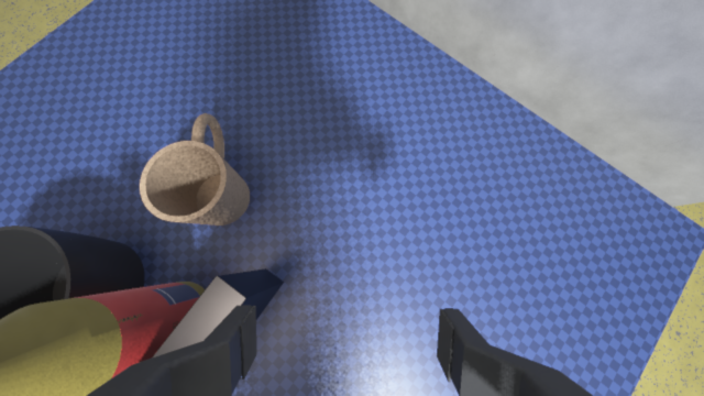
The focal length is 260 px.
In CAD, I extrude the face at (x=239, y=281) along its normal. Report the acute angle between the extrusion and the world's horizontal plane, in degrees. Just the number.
0
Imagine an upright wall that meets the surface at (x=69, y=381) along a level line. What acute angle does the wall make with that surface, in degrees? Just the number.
27
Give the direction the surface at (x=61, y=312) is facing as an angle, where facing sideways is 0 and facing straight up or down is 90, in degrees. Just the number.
26
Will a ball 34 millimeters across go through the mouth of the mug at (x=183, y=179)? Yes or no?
yes
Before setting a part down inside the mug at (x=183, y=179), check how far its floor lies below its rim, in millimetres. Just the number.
66
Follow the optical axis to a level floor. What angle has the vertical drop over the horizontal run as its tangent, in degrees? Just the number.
77
